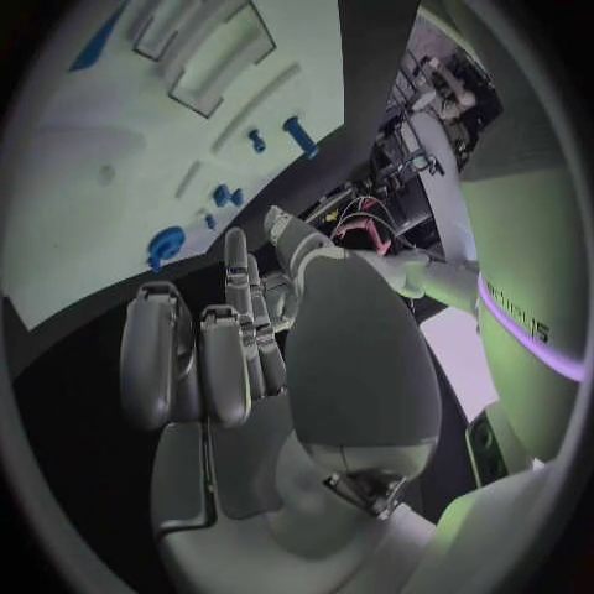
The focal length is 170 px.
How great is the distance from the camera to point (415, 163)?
105.9 cm

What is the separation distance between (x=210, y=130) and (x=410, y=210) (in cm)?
159.6

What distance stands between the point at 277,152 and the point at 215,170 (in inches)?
3.84

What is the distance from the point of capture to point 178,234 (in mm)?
212

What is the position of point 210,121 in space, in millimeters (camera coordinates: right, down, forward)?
(-75, -126, 108)

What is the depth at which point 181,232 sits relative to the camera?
0.709 ft

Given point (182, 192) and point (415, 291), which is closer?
point (182, 192)

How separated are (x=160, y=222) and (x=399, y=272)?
553mm

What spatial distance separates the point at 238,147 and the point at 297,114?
3.15 inches

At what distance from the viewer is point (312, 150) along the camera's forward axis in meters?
0.169

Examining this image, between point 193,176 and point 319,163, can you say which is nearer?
point 193,176

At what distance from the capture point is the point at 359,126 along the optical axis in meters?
0.258

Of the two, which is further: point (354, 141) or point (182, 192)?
point (354, 141)

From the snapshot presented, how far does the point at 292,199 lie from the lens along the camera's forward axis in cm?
46.3

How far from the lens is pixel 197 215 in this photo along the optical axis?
227 mm

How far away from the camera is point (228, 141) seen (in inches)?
5.46

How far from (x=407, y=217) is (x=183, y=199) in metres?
1.581

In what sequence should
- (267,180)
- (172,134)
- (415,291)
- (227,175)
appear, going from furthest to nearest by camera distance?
(415,291)
(267,180)
(227,175)
(172,134)

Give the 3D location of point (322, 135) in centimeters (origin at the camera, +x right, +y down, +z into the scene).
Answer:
(4.9, -21.9, 23.2)

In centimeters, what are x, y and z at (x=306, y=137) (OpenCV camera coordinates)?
(1.5, -15.0, 16.4)

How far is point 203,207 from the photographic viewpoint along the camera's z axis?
218mm

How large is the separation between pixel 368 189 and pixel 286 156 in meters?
0.502

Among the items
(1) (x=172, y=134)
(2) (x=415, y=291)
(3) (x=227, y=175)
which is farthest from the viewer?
(2) (x=415, y=291)
